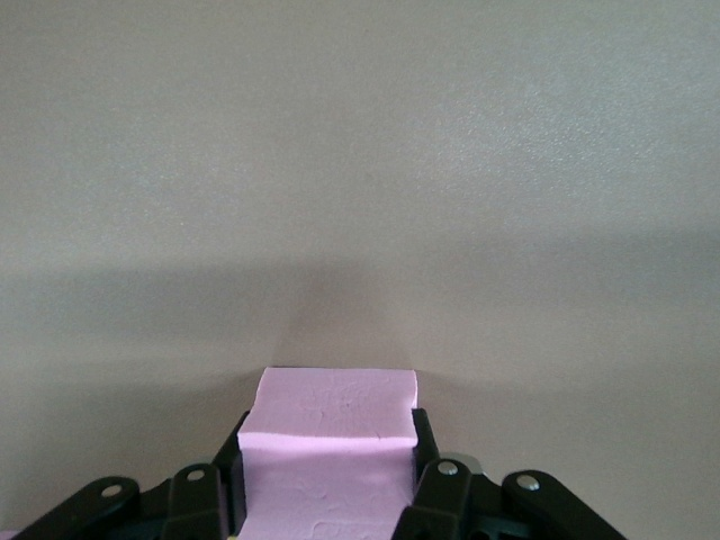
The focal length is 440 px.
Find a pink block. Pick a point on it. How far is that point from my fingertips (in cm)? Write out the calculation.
Where the fingertips would meet: pixel (334, 430), depth ≈ 16.4 cm
Pink block: pixel (329, 439), depth ≈ 12.5 cm
Ahead = object depth - fingertip depth = 12.5 - 16.4 = -3.9 cm
Right of the fingertips ≈ 0.1 cm
Down from the fingertips ≈ -1.2 cm
Distance = √(ahead² + right² + down²) = √((-3.9)² + 0.1² + (-1.2)²) = 4.1 cm
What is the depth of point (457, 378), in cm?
18.3
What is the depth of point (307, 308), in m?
0.18
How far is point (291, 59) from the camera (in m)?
0.17
